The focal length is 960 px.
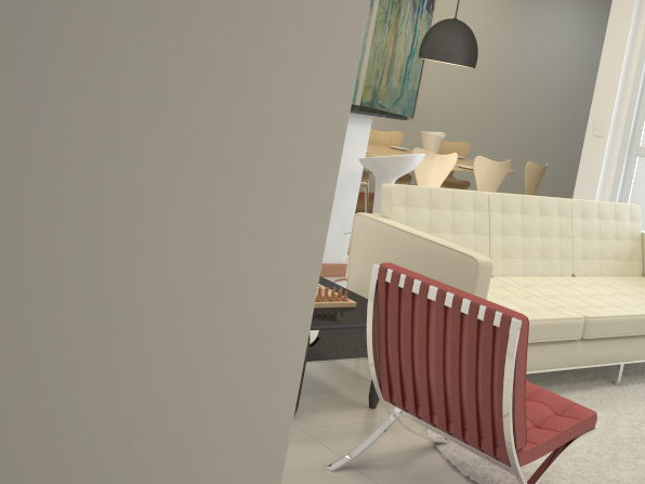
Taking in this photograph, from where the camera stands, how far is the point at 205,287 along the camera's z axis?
6.38ft

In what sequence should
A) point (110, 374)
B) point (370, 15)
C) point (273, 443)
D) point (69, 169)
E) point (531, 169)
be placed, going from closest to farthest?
1. point (69, 169)
2. point (110, 374)
3. point (273, 443)
4. point (531, 169)
5. point (370, 15)

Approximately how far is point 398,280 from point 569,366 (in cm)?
194

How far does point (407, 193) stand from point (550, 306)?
987 millimetres

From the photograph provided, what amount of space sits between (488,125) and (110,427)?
10516 millimetres

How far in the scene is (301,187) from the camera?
2017mm

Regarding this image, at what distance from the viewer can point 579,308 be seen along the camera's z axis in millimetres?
5303

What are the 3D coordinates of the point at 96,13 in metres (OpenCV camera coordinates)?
(-0.39, -0.40, 1.66)

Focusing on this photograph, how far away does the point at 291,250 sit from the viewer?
6.71 feet

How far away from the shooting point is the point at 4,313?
1.72 metres

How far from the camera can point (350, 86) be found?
2023mm

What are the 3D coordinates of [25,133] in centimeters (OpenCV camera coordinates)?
(-50, -18, 165)

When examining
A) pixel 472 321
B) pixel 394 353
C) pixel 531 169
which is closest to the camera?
pixel 472 321

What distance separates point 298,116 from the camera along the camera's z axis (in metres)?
1.96

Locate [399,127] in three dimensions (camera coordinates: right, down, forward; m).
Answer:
(0.90, -1.34, 11.09)

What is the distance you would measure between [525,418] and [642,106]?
18.8ft

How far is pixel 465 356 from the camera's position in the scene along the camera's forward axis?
3389 mm

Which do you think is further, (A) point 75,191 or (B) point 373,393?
(B) point 373,393

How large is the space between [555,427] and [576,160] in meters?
10.1

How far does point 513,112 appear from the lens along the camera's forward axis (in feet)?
39.9

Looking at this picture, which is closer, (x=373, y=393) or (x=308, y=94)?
(x=308, y=94)

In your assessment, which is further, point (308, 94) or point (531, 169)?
point (531, 169)

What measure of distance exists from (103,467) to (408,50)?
941cm
